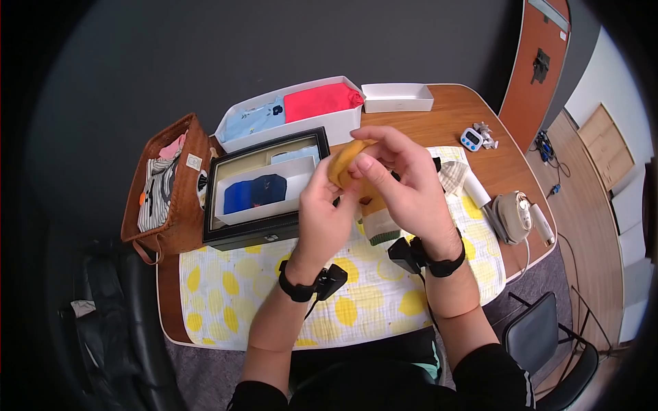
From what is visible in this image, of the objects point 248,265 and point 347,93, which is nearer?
point 248,265

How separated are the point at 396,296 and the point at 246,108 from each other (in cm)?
67.8

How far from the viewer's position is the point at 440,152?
0.534 meters

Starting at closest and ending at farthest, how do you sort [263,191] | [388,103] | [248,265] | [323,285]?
[323,285]
[263,191]
[248,265]
[388,103]

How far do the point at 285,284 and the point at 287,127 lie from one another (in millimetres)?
388

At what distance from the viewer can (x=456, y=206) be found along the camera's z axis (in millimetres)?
465

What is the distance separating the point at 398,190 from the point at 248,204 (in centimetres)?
31.2

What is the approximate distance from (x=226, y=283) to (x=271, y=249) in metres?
0.156

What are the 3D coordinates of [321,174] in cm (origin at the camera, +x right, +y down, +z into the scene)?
(-2.1, -4.2, 24.5)

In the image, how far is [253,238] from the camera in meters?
0.439

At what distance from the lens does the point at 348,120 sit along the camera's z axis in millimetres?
501

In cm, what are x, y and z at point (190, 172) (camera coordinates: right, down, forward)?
(-36.5, -9.5, 42.1)

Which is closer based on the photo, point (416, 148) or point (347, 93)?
point (416, 148)

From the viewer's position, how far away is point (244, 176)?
16.52 inches

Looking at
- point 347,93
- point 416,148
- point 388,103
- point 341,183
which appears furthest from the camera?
point 388,103

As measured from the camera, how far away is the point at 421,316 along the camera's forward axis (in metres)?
0.391

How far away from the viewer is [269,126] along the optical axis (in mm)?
543

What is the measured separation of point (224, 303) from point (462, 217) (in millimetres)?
626

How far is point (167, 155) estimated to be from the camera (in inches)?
19.81

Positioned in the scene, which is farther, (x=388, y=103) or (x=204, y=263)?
(x=388, y=103)

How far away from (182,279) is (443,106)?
1003 millimetres

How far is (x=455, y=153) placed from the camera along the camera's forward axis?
52.8 cm

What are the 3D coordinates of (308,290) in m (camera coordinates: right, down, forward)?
(-0.045, 0.115, 0.288)
